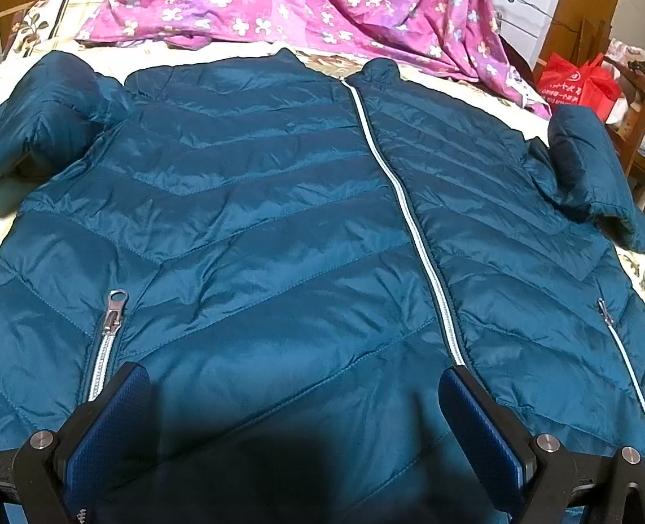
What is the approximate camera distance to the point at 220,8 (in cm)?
56.3

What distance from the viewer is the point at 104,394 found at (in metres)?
0.080

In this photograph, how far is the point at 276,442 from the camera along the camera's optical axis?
0.119 m

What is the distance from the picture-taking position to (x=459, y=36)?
0.840 metres

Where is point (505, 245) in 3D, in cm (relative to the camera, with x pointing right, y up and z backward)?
(13.8, 1.4, -23.6)

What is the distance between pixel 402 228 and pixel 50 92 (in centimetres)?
28.5

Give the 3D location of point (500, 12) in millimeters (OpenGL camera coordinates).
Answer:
(690, 933, -927)

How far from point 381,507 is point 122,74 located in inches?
22.58

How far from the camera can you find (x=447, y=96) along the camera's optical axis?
1.471 feet

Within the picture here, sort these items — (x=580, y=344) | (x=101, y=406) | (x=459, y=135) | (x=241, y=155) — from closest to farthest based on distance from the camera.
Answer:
(x=101, y=406) → (x=580, y=344) → (x=241, y=155) → (x=459, y=135)

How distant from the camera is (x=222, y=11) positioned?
1.867 ft

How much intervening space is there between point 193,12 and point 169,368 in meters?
0.721

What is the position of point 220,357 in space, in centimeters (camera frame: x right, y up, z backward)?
(-4.3, -4.1, -14.1)

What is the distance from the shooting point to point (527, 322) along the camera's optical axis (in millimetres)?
188

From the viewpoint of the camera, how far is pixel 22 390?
10.4cm

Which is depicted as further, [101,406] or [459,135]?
[459,135]

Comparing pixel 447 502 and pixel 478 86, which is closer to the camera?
pixel 447 502

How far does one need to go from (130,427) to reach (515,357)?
0.615 feet

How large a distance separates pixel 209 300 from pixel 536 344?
0.188m

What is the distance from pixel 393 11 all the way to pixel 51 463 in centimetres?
110.3

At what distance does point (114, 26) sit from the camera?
504 millimetres

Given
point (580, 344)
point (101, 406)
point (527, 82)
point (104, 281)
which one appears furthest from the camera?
point (527, 82)

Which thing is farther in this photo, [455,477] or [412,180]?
[412,180]
